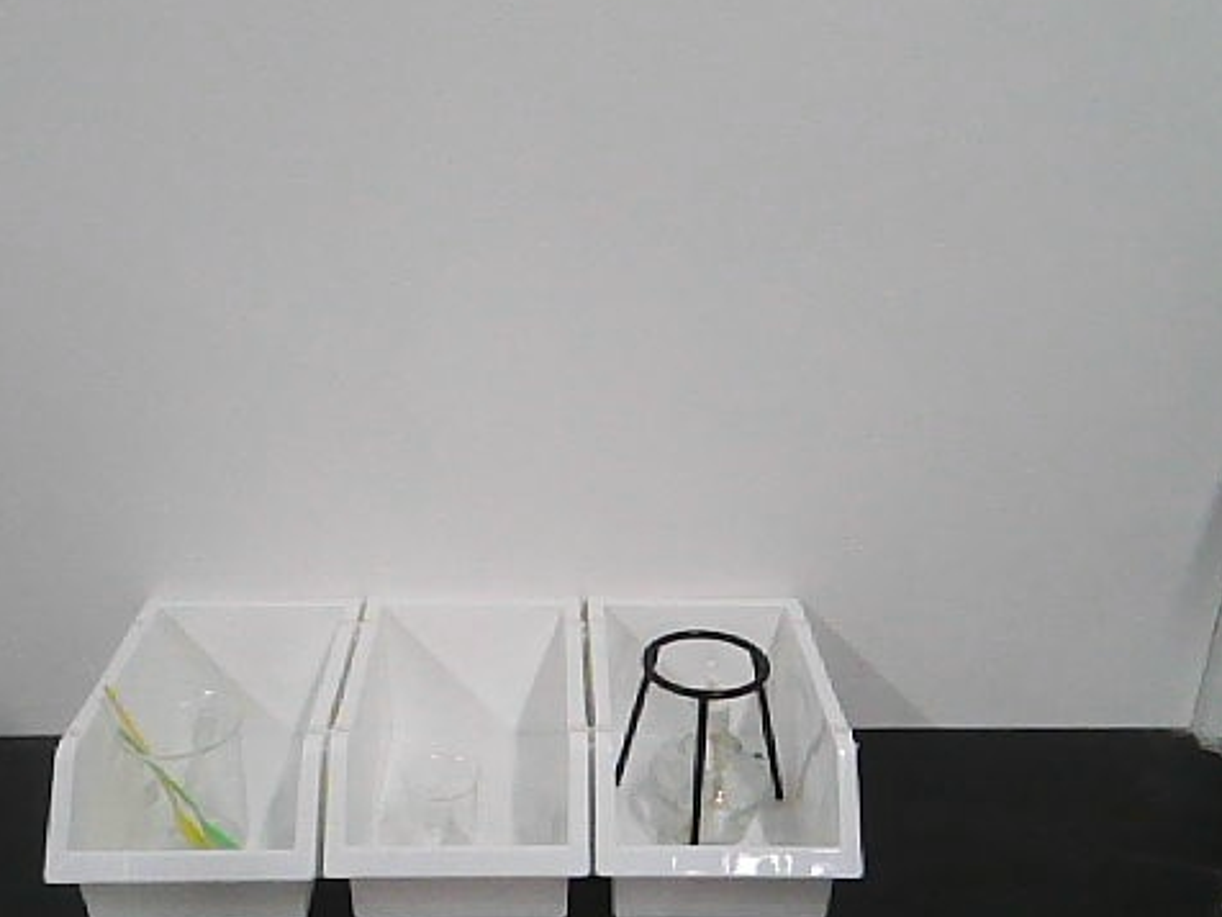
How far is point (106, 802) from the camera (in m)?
0.784
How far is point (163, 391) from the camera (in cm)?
85.0
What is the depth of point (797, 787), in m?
0.858
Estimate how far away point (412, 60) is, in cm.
76.7
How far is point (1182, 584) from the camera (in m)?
0.916
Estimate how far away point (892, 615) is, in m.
0.920
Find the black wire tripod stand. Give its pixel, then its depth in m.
(699, 694), 0.923 m
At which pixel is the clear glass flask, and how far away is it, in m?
(735, 759), 0.826 m
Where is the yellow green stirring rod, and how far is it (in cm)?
(198, 830), 83.2 cm
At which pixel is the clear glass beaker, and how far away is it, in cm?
(193, 730), 92.2 cm
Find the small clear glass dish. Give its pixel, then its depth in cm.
(450, 761), 92.2 cm
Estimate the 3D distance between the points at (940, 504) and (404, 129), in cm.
44.2
